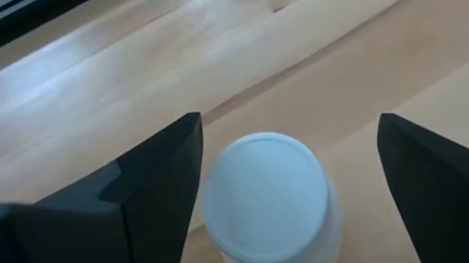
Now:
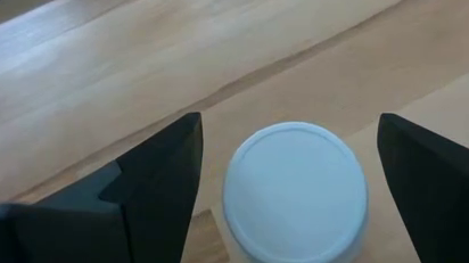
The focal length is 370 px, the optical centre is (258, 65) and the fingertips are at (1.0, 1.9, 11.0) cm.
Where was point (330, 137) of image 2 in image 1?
[300, 146]
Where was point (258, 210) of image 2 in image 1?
[231, 213]
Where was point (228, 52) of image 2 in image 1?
[221, 74]
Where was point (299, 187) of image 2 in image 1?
[267, 190]
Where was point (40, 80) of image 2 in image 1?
[51, 112]
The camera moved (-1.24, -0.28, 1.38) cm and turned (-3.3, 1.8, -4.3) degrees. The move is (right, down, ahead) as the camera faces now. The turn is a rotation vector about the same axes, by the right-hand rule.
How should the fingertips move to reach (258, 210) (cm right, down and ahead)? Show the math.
Match in image 1: (231, 213)
Lens distortion: small
With the camera's turn undone = (231, 213) rotated by (3.3, -1.8, 4.3) degrees = (210, 186)
Disparity in x = 210 - 258 = -48 px
Pixels from centre = 210 - 258 = -48 px
Depth = (focal length · move right - pixels from centre · move ahead) / disparity = (370 · (-1.24) - (-48) · 1.38) / (-48) = (-458.8 - (-66.24)) / (-48) = -392.56 / (-48) = 8.2 cm
Right of the camera = (x - centre x) · depth / focal length = (258 - 258) · 8.2 / 370 = 0.0 cm
Down from the camera = (y - centre y) · depth / focal length = (210 - 65) · 8.2 / 370 = 3.2 cm
Offset = (right, down, depth) - fingertips = (0.0, 3.2, 8.2) - (1.0, 1.9, 11.0) = (-1.0, 1.3, -2.8) cm
Between the fingers? maybe
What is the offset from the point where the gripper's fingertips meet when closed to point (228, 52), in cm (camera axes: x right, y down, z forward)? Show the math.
Match in image 1: (221, 74)
Lens distortion: small
With the camera's turn undone = (221, 74) rotated by (3.3, -1.8, 4.3) degrees = (209, 49)
Disparity in x = 209 - 228 = -19 px
Pixels from centre = 209 - 258 = -49 px
Depth = (focal length · move right - pixels from centre · move ahead) / disparity = (370 · (-1.24) - (-49) · 1.38) / (-19) = (-458.8 - (-67.62)) / (-19) = -391.18 / (-19) = 20.6 cm
Right of the camera = (x - centre x) · depth / focal length = (228 - 258) · 20.6 / 370 = -1.7 cm
Down from the camera = (y - centre y) · depth / focal length = (52 - 65) · 20.6 / 370 = -0.7 cm
Offset = (right, down, depth) - fingertips = (-1.7, -0.7, 20.6) - (1.0, 1.9, 11.0) = (-2.7, -2.6, 9.6) cm
Between the fingers? no
